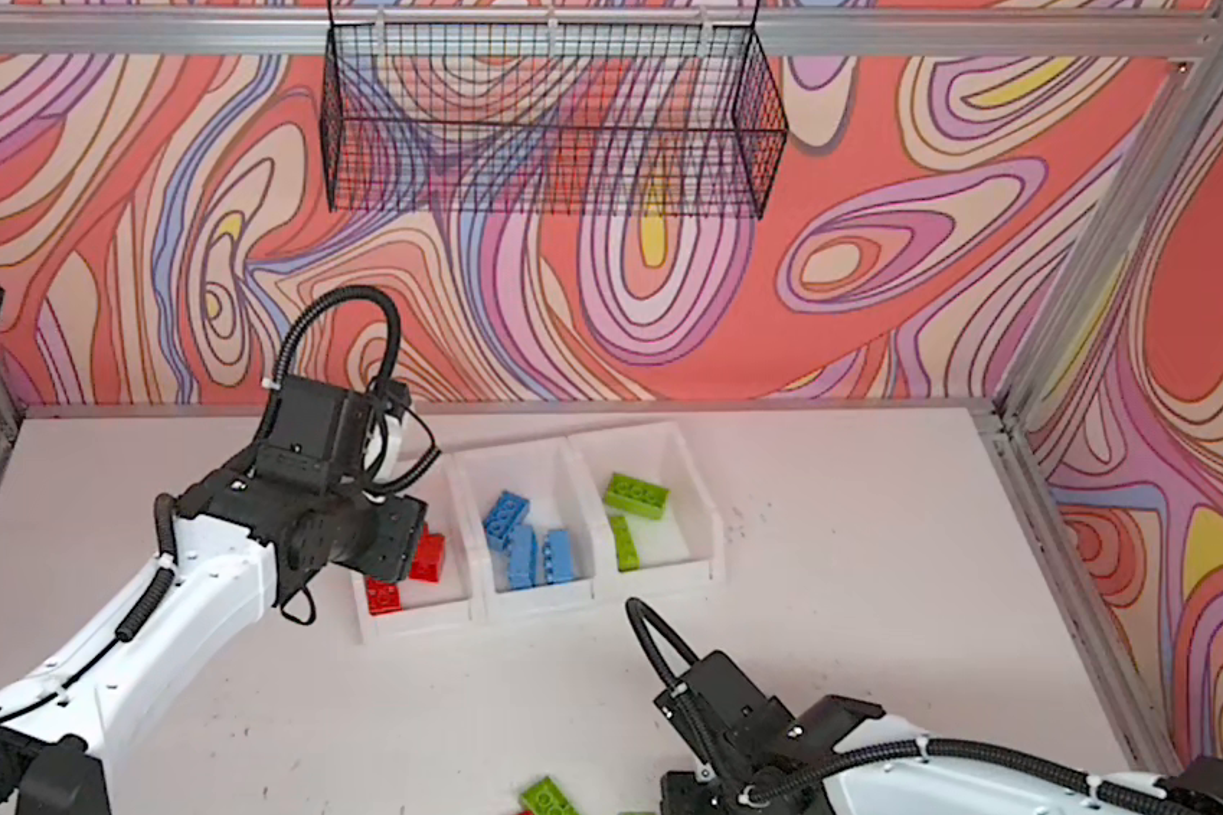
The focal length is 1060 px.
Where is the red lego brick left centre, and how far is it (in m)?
(431, 549), 1.094 m
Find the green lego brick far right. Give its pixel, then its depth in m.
(627, 494), 1.130 m
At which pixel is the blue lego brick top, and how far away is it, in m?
(504, 511), 1.106 m
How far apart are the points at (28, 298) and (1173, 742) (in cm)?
125.8
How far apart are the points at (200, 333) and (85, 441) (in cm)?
19.0
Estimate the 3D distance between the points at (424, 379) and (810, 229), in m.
0.462
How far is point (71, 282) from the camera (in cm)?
114.2
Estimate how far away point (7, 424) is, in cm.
124.5
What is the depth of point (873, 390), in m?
1.290
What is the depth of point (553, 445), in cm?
110.9
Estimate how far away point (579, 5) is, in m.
0.943
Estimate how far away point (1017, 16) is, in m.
0.931
